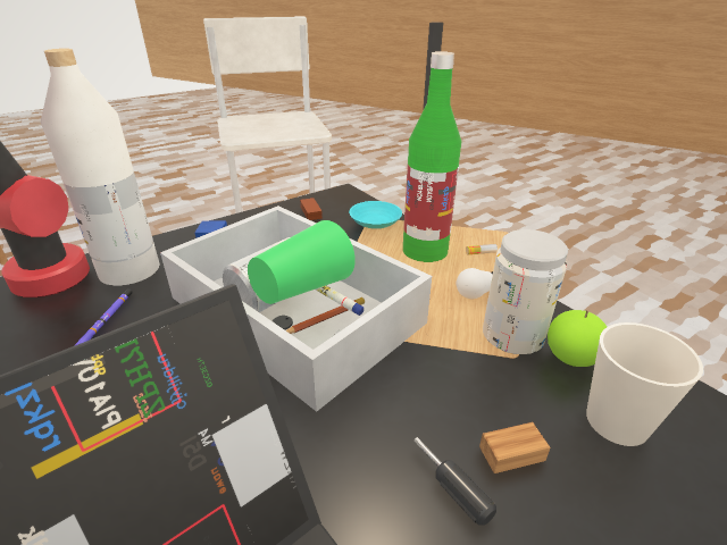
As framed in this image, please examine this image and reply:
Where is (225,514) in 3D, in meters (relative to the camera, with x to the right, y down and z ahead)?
(-0.099, 0.175, 0.333)

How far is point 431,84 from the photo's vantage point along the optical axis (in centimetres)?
62.4

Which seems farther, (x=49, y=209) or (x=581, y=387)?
(x=49, y=209)

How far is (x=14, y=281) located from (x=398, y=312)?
534 millimetres

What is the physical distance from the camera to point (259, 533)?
349mm

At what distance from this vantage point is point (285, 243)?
1.753ft

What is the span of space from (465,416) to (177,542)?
292 millimetres

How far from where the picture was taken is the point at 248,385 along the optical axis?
34.0cm

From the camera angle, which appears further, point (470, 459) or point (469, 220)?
point (469, 220)

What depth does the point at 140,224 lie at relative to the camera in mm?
666

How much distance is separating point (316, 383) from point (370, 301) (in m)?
0.202

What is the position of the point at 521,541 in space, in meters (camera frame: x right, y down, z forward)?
(0.130, 0.221, 0.380)

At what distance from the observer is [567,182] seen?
8.733ft

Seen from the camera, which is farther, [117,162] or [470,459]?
[117,162]

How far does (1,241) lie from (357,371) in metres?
2.229

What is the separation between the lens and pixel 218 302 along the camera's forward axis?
32.7 centimetres

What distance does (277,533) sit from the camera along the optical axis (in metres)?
0.357
